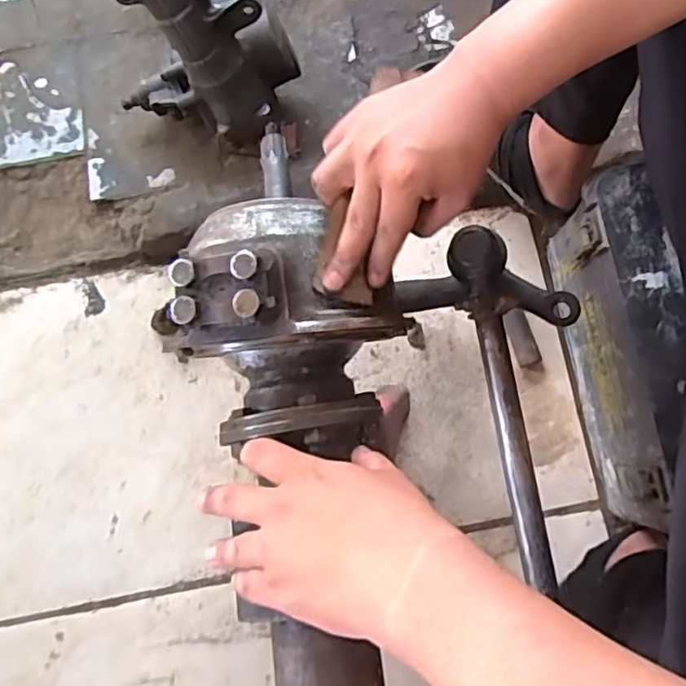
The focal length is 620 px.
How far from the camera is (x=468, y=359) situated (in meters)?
0.801

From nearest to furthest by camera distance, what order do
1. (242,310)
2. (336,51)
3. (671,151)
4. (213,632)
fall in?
(242,310) → (671,151) → (213,632) → (336,51)

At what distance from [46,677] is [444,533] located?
2.104 ft

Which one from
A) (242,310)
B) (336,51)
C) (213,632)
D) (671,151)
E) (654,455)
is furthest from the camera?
(336,51)

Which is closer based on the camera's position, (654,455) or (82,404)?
(654,455)

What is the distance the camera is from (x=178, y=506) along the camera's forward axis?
0.803 metres

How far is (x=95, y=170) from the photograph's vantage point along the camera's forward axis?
0.857 meters

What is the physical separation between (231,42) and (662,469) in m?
0.659

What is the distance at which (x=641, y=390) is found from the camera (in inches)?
22.70

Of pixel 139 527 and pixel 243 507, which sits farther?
pixel 139 527

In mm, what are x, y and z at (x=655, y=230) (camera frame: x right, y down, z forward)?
(318, -114, 590)

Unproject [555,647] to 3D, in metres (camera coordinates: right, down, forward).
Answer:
(0.094, 0.130, 0.284)

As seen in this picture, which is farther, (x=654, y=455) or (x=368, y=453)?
(x=654, y=455)

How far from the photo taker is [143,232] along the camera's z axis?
0.818 meters

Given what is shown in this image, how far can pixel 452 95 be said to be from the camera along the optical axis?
1.244ft

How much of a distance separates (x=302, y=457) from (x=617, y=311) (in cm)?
36.3

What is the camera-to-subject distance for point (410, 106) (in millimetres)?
394

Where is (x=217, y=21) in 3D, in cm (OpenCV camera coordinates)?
(-14.5, -37.5, 69.0)

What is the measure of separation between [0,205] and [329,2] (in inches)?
21.53

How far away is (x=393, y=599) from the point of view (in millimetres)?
318

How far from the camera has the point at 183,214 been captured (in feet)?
2.676

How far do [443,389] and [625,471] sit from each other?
0.243 meters

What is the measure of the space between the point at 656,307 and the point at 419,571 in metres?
0.402
